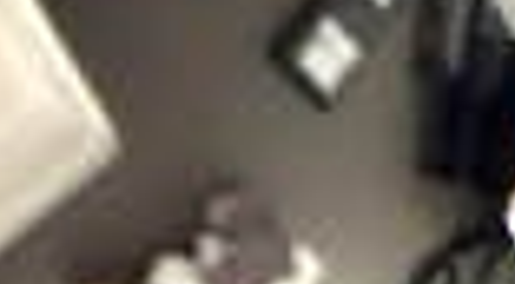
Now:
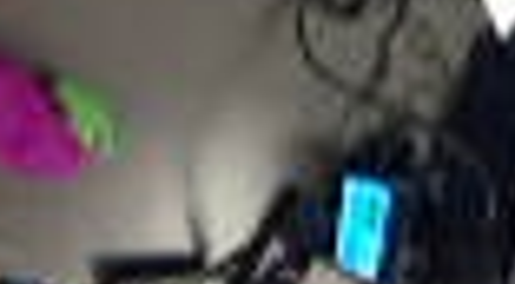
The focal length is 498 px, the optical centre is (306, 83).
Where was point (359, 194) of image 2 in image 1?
out of view
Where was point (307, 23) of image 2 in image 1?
out of view
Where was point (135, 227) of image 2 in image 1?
out of view
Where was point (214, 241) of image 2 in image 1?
out of view
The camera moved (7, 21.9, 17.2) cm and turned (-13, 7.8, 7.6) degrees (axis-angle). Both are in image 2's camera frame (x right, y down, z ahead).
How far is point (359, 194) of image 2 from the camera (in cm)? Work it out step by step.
Match in image 1: out of view, so can't triangulate
Estimated depth ≈ 54.1 cm
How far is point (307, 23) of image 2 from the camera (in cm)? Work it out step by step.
Match in image 1: out of view, so can't triangulate
Estimated depth ≈ 51.5 cm
